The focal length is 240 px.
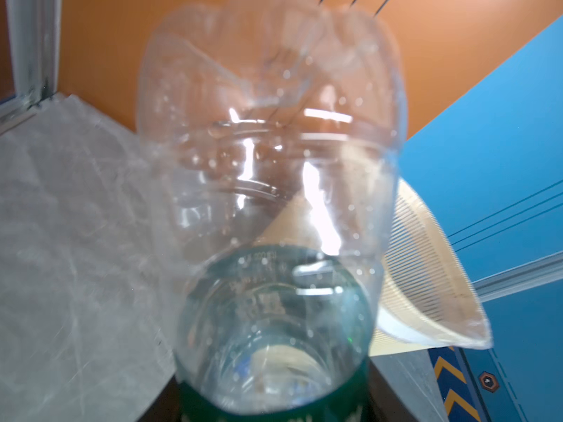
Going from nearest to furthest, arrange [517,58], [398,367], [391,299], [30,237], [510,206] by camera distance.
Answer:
[391,299] < [30,237] < [517,58] < [510,206] < [398,367]

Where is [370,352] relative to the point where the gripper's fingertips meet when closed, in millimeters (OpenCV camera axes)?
(119, 124, 220)

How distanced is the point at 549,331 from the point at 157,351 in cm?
92.3

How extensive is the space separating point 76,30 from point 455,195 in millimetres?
801

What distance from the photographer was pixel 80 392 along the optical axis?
0.878 feet

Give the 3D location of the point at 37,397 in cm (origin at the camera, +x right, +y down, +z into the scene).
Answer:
(-25.6, 18.3, 24.7)

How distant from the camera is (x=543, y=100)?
40.5 centimetres

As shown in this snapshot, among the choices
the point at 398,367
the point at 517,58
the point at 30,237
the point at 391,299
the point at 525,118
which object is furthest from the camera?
the point at 398,367

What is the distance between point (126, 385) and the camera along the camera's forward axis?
11.57 inches

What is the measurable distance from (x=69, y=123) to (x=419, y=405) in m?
0.96

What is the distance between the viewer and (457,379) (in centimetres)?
73.1

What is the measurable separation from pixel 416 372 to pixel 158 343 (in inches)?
26.83

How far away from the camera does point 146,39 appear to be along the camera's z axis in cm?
38.4

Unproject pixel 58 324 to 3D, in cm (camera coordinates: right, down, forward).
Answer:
(-26.8, 12.8, 28.3)

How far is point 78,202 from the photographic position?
361 millimetres

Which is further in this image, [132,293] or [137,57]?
[137,57]

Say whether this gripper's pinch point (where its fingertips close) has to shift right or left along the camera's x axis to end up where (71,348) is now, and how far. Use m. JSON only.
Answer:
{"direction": "left", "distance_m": 0.247}

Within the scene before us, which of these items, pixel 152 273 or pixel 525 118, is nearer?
pixel 152 273

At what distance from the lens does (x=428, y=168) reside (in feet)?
1.68

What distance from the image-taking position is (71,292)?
305mm

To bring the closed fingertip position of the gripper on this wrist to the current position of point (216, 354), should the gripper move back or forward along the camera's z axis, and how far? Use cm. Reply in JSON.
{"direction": "back", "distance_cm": 1.7}

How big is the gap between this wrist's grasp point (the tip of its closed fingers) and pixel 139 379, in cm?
31.5

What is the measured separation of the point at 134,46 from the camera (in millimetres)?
393

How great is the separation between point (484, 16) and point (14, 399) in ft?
2.35

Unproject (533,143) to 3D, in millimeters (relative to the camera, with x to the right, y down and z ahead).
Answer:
(481, -120, 457)

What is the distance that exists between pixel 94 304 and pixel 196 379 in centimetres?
33.8

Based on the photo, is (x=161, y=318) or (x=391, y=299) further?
(x=161, y=318)
